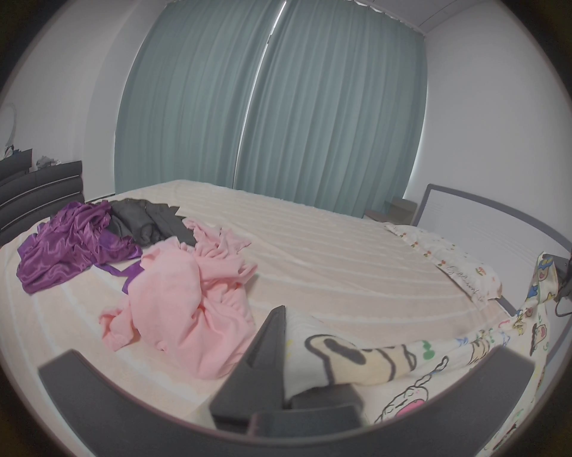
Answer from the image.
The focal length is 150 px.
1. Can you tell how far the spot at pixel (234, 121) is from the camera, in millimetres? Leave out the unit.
1123
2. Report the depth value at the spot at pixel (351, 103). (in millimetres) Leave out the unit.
1042
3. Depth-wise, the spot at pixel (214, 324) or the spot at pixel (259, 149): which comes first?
spot at pixel (214, 324)
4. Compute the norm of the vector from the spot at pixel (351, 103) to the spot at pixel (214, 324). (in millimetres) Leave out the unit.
1623
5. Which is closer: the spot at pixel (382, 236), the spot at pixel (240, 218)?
spot at pixel (240, 218)
